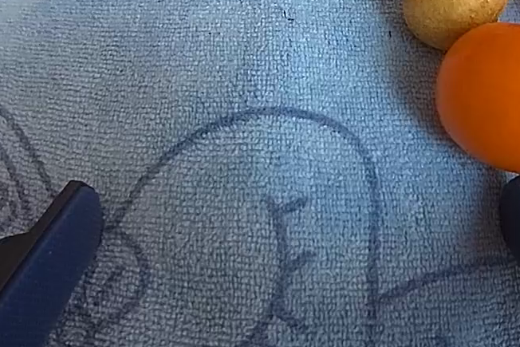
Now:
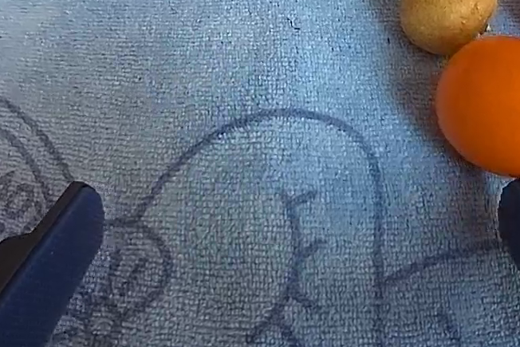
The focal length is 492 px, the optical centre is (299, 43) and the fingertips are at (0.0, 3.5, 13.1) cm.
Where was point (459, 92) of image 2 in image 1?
[463, 80]
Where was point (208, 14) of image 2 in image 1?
[196, 3]
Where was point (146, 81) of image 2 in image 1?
[128, 74]
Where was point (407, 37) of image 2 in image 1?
[410, 30]
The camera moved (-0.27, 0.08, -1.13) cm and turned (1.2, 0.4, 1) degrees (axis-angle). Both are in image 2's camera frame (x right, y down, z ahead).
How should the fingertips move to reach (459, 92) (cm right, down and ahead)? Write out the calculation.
In image 1: (463, 80)
Lens distortion: small
Without the rotation = (463, 80) rotated by (-1.2, -0.4, -1) degrees = (460, 87)
Shift in y = 87 - 92 = -5 px, too small to triangulate
Depth by eye: about 11.1 cm
Right of the camera: about 3.8 cm
Down from the camera: about 1.1 cm
From the fingertips = (right, down, depth) - fingertips = (3.8, 1.1, 11.1) - (0.0, 3.5, 13.1) = (3.8, -2.4, -2.0) cm
Is that point where the fingertips would close? no
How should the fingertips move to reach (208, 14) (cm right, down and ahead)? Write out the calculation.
In image 1: (196, 3)
Lens distortion: small
Without the rotation = (196, 3) rotated by (-1.2, -0.4, -1) degrees = (192, 15)
Shift in x = 192 - 208 = -16 px
Pixels from centre = 192 - 299 = -107 px
Depth = (focal length * move right - pixels from centre * move ahead) / shift = (492 * (-0.27) - (-107) * (-1.13)) / (-16) = (-132.84 - 120.91) / (-16) = -253.75 / (-16) = 15.9 cm
Right of the camera = (x - centre x) * depth / focal length = (208 - 299) * 15.9 / 492 = -2.9 cm
Down from the camera = (y - centre y) * depth / focal length = (14 - 43) * 15.9 / 492 = -0.9 cm
From the fingertips = (right, down, depth) - fingertips = (-2.9, -0.9, 15.9) - (0.0, 3.5, 13.1) = (-2.9, -4.4, 2.8) cm
Is that point where the fingertips would close? no
